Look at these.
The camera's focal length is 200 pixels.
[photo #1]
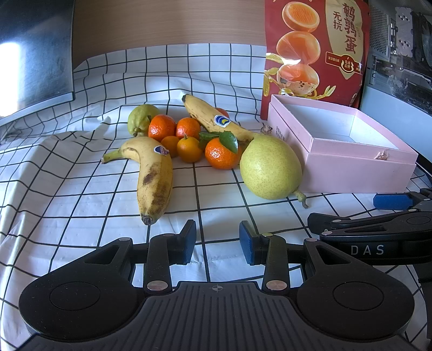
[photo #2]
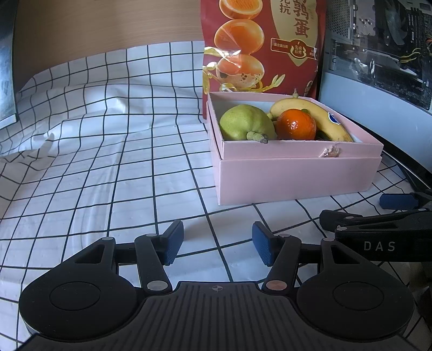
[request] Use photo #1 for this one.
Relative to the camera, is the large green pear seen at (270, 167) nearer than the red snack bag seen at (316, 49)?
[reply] yes
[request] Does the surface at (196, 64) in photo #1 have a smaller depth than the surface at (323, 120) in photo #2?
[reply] no
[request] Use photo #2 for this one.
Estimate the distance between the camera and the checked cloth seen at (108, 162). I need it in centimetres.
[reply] 26.1 cm
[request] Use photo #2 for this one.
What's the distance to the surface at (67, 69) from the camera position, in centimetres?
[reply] 30.8 cm
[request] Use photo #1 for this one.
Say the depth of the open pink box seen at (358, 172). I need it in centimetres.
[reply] 19.4 cm
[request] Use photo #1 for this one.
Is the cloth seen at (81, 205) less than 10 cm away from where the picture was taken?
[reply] no
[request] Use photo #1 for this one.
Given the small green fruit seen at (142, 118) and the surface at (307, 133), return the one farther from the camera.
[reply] the small green fruit seen at (142, 118)
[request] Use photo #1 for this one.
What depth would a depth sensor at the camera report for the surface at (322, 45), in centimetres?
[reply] 29.5 cm
